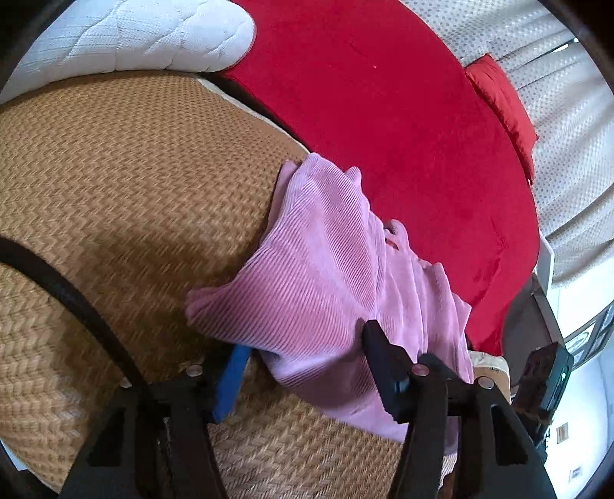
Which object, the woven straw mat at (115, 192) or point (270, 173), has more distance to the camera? Point (270, 173)
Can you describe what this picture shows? A black robotic gripper is at a crumpled pink ribbed cloth on a tan woven mat, with a large red cushion-like item and a white quilted item behind it.
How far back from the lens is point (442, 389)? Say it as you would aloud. Three inches
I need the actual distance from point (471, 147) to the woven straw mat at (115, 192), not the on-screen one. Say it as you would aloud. Twenty-seven inches
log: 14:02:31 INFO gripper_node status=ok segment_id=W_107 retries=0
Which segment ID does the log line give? W_107
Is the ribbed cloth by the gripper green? No, it is pink.
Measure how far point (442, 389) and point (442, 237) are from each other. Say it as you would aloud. Twenty-two inches
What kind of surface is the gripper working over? A tan woven mat
